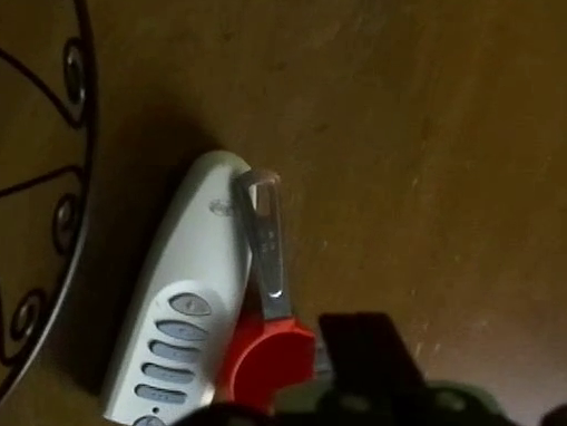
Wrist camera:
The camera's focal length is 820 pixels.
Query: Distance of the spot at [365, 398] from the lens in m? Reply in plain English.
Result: Roughly 0.128 m from the viewpoint.
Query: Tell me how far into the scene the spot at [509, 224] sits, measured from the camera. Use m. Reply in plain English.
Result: About 0.425 m.
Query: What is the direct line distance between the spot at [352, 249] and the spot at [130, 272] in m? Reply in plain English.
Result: They're about 0.108 m apart.
